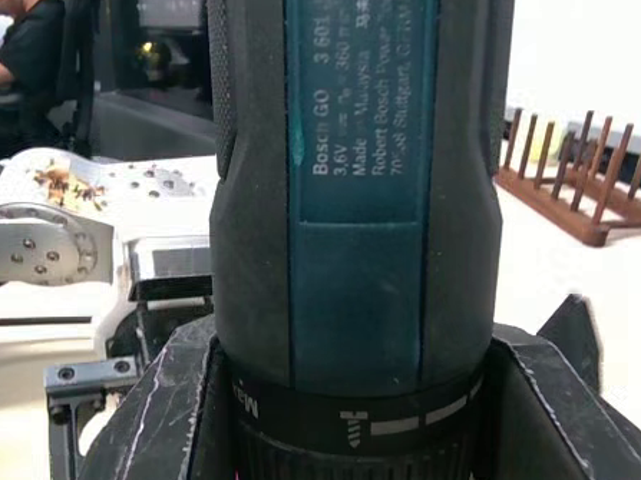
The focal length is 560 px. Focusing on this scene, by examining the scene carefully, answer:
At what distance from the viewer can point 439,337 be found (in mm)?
67

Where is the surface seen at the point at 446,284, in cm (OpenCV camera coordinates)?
(1.5, 0.5, 6.6)

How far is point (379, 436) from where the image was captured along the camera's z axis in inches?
2.69

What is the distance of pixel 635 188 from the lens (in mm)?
654

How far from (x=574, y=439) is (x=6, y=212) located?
264mm

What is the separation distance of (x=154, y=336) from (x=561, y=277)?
1.324 ft

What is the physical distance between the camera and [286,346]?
0.218 feet

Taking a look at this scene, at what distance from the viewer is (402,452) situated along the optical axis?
0.229 feet

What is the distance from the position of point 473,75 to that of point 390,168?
14mm

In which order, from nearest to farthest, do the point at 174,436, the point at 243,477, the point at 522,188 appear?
1. the point at 174,436
2. the point at 243,477
3. the point at 522,188

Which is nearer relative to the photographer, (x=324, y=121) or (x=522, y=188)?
(x=324, y=121)

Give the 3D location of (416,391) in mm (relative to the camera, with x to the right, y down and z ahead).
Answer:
(12, 18, 67)

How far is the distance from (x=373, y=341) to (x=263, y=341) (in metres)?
0.013

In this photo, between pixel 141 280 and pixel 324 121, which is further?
pixel 141 280

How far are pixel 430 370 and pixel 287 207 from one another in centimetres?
2.6

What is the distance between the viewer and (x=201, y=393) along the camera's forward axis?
0.065 m

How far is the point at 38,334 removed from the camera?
1.183ft

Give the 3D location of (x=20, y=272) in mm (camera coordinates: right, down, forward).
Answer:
(-147, 16, 271)

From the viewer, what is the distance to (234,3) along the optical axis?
0.206ft

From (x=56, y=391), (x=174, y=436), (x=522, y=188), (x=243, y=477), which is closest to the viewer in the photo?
(x=174, y=436)

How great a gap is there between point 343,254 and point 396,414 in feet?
0.069

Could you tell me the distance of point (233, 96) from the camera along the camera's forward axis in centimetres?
6.5

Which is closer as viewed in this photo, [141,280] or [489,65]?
[489,65]
